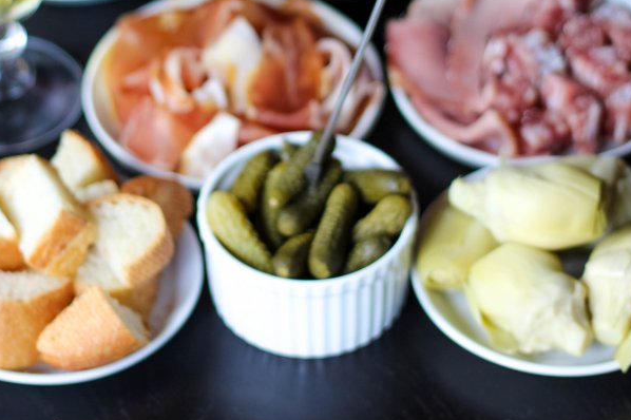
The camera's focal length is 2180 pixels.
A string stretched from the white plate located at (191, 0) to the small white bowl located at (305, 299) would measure 219 mm.
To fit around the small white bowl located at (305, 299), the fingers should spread 99 mm.
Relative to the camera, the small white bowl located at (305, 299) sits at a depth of 946 mm.
